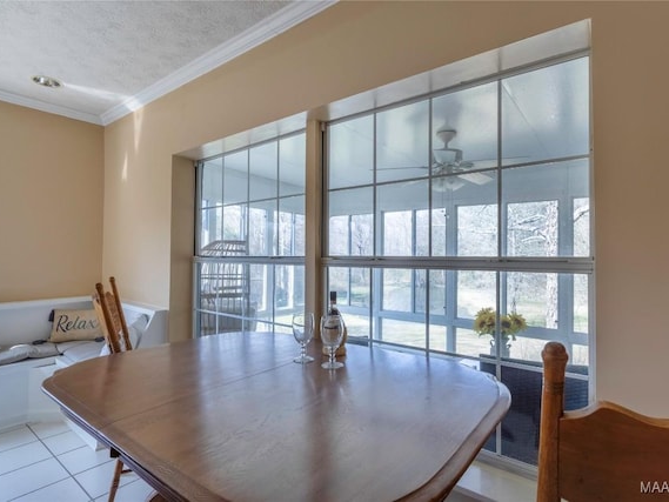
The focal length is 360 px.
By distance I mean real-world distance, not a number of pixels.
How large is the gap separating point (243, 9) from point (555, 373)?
7.71ft

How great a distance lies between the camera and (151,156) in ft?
10.5

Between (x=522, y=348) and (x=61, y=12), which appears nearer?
(x=522, y=348)

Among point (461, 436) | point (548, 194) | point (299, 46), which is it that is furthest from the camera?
point (299, 46)

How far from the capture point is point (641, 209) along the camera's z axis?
1.13m

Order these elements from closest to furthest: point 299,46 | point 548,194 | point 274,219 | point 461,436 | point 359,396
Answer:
point 461,436 → point 359,396 → point 548,194 → point 299,46 → point 274,219

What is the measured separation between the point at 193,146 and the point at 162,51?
0.65 metres

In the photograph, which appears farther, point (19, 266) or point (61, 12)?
point (19, 266)

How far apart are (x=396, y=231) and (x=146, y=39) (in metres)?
2.09

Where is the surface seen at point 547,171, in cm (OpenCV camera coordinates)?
(88, -33, 146)

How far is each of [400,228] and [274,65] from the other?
4.27 feet

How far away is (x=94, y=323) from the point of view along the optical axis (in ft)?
10.9

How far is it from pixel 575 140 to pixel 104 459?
3.07 m

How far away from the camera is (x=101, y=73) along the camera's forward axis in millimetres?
2854

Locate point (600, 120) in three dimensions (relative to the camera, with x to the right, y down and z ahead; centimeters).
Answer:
(92, -45, 122)

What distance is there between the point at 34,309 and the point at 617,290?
4.19 meters

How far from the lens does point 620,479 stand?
0.49 m

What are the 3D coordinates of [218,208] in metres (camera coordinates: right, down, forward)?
(-0.97, -0.36, 3.01)

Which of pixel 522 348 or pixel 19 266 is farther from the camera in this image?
pixel 19 266

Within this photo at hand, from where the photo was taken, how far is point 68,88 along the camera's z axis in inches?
124

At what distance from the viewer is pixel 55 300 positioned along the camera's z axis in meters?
3.47

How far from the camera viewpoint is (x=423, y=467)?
69cm

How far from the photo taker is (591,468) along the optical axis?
51 cm
